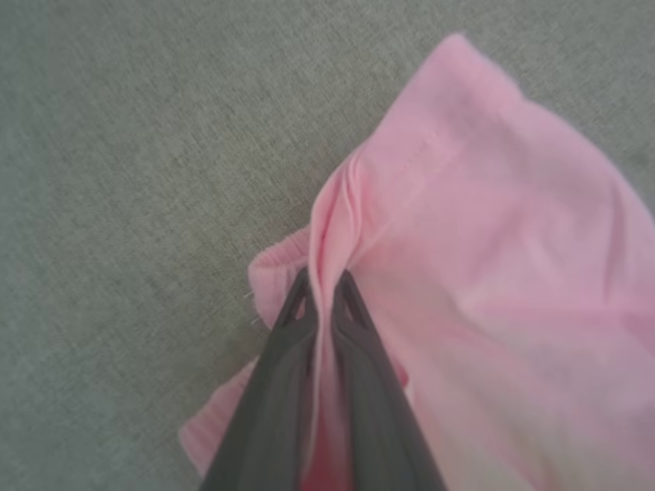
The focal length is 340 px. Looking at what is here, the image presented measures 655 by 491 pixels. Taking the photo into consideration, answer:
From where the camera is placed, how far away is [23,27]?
107mm

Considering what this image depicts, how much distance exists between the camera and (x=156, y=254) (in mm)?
111

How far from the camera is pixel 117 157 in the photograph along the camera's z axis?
4.33 inches

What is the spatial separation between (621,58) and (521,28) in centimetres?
4.9

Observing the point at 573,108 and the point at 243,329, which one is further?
the point at 573,108

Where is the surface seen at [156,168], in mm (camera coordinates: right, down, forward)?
(-58, -26, 111)

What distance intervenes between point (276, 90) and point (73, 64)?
7.0cm

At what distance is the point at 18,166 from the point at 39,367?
69 mm

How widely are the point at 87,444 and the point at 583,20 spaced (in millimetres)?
251

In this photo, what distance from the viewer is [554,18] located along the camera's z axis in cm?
13.8

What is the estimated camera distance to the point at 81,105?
0.358 ft

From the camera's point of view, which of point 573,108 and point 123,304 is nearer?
point 123,304

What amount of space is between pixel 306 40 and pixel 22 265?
0.12 metres

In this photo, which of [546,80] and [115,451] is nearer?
[115,451]

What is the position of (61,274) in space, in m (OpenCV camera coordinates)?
(-0.090, 0.010, 0.108)

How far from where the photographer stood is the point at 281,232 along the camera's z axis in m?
0.12

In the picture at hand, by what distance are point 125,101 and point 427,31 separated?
4.40 inches

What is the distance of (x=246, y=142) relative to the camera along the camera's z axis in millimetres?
115

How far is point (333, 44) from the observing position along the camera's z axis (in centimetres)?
12.1

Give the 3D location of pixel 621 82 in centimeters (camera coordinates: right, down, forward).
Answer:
(12.3, -6.8, 14.2)

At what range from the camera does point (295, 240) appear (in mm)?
113
